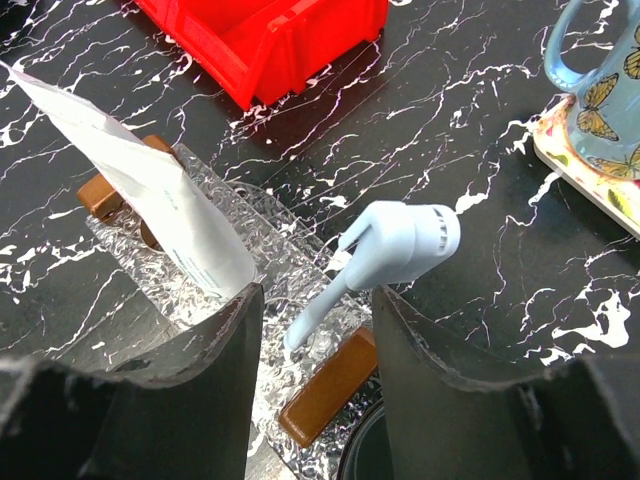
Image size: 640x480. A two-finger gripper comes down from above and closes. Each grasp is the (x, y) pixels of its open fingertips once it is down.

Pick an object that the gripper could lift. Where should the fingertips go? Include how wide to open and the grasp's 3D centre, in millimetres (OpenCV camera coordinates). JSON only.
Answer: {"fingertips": [[352, 213], [425, 322]], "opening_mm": 39, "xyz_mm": [18, 6, 114]}

